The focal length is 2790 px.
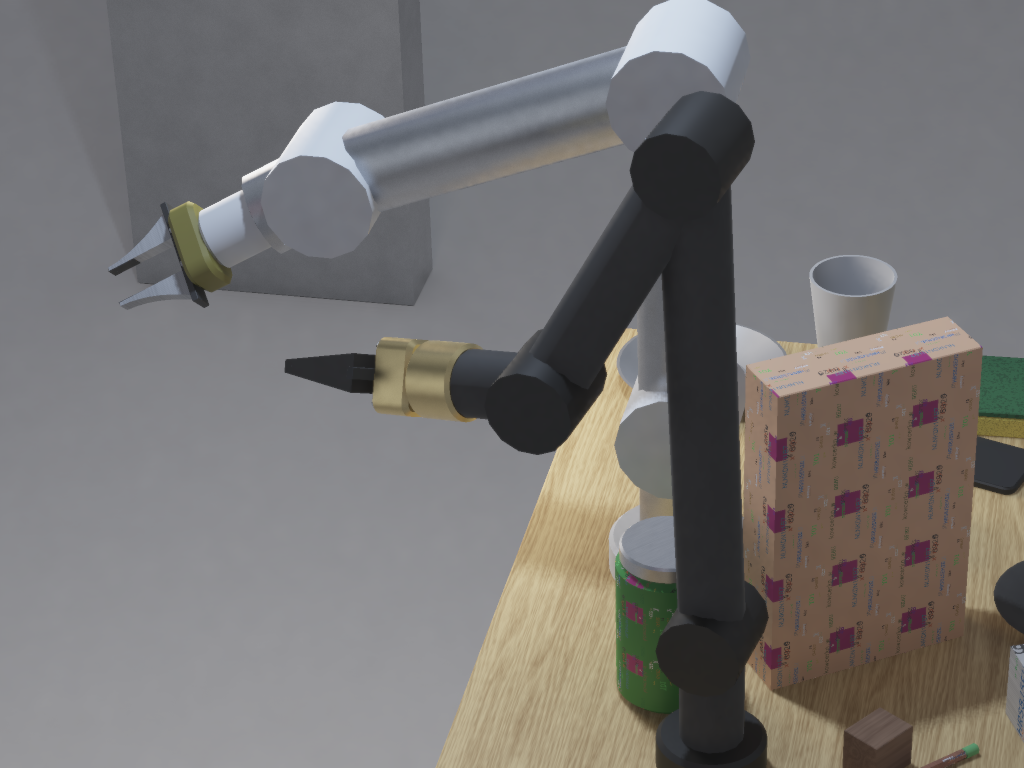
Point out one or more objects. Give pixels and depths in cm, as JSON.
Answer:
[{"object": "box", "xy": [860, 497], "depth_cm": 225.8}, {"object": "block", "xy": [878, 742], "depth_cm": 219.7}]

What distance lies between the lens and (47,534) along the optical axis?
418.5cm

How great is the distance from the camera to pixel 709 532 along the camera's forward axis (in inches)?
82.38

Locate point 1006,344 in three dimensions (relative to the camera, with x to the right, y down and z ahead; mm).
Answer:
(813, -65, 4588)

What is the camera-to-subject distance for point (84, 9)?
5.896m

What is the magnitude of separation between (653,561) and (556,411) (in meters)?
0.269

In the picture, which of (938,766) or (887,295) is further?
(887,295)

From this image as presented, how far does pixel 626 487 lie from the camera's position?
2.594 metres

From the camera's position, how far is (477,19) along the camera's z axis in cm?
579.2

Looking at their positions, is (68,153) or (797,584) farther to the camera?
(68,153)

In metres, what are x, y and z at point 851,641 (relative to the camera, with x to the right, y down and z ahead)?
(0.284, 0.215, 2.330)

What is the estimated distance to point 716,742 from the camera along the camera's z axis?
2193mm

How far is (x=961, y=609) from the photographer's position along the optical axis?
93.02 inches

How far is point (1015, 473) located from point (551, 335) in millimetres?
726

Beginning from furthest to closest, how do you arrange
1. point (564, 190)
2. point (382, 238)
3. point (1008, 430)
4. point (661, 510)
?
1. point (564, 190)
2. point (382, 238)
3. point (1008, 430)
4. point (661, 510)

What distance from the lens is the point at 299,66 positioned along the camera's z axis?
14.964ft

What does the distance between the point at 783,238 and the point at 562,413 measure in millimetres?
2968

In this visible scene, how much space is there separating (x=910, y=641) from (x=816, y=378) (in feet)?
0.953
